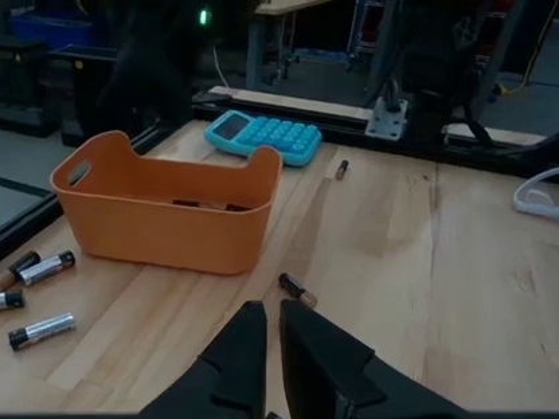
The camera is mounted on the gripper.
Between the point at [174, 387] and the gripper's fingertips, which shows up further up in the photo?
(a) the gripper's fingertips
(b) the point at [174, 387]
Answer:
a
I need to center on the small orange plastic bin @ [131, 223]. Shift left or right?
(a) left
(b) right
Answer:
a
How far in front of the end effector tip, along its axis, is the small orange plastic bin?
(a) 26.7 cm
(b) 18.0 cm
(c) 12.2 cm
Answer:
a
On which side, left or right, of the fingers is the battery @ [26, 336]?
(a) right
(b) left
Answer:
b
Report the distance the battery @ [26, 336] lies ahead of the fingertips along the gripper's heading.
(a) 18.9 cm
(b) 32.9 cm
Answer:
a
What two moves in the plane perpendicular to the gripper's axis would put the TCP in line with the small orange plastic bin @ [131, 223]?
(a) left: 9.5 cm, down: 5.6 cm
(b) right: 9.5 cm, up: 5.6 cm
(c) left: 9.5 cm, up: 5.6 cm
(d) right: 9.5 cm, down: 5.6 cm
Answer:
a
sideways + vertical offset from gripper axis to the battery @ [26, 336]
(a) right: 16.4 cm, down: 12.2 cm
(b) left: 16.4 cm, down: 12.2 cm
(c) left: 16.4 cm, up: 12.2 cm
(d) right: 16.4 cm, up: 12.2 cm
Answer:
b
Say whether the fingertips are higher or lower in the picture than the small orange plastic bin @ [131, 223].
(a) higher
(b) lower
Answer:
b
